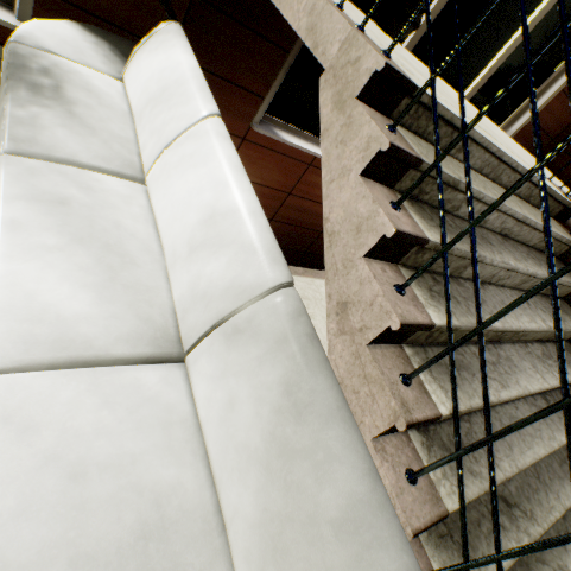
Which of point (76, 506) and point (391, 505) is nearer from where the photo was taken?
point (391, 505)

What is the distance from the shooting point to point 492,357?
6.38ft

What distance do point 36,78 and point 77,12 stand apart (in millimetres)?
1349

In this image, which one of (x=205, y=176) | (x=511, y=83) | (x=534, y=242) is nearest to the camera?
(x=511, y=83)

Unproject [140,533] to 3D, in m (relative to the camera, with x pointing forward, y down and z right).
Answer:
(1.04, 0.66, -0.38)

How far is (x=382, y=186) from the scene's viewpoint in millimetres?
1600

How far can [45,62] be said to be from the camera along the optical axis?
226 centimetres

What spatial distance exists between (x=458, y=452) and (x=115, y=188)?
6.06 ft

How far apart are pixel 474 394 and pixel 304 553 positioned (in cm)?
103

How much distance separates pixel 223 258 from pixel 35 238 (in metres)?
0.71

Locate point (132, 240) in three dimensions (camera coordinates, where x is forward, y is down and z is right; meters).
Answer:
(1.70, -0.20, -0.66)

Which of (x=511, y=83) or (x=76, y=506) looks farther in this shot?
(x=511, y=83)

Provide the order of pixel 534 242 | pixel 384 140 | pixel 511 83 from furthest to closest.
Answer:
1. pixel 534 242
2. pixel 384 140
3. pixel 511 83

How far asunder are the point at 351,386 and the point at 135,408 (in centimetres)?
76

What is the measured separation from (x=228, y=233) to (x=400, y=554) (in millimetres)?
1152

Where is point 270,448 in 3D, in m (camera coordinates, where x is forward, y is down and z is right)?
(1.10, 0.47, -0.04)

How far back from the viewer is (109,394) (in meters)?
1.25

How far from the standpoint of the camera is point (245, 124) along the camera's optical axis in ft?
13.7

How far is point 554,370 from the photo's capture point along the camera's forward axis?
91.7 inches

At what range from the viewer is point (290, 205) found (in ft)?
17.7

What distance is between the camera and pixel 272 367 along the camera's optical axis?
1189 millimetres

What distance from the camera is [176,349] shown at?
150cm

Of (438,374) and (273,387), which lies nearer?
(273,387)
